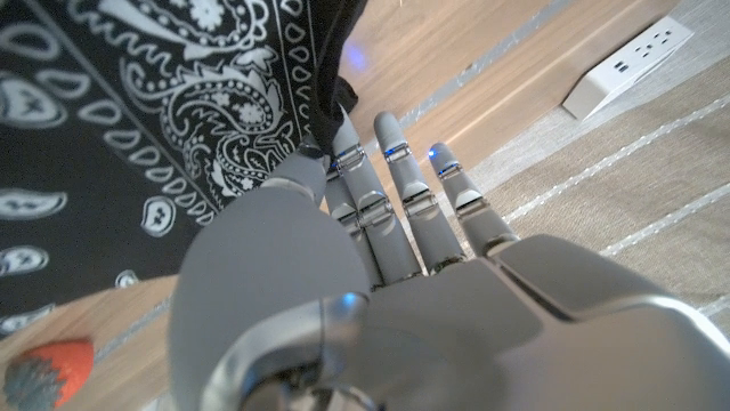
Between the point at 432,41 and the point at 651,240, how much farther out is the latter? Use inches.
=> roughly 7.6 inches
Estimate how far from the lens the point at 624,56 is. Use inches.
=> roughly 14.7 inches
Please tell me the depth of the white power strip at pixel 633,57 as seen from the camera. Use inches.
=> roughly 14.6 inches
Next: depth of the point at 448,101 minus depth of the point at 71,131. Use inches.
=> roughly 5.5 inches
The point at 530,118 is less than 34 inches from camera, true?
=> yes
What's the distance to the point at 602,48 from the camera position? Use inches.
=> roughly 14.0 inches
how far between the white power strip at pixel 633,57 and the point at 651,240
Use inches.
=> roughly 9.6 inches
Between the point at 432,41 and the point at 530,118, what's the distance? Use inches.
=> roughly 13.8 inches
